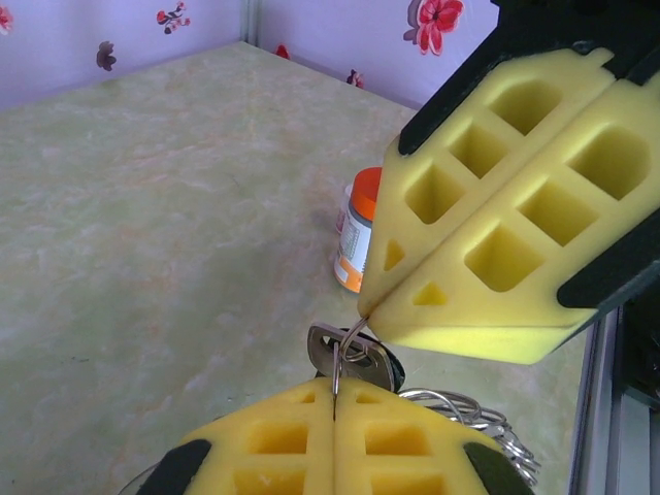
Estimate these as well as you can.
**If the end effector travels 10 cm straight along where it's pointed, does it stop short of the bottle near (356, 232)? (yes/no)**
yes

**Give the lateral move that would center the gripper on the bottle near (356, 232). Tell me briefly.**
Around 1.6 cm right.

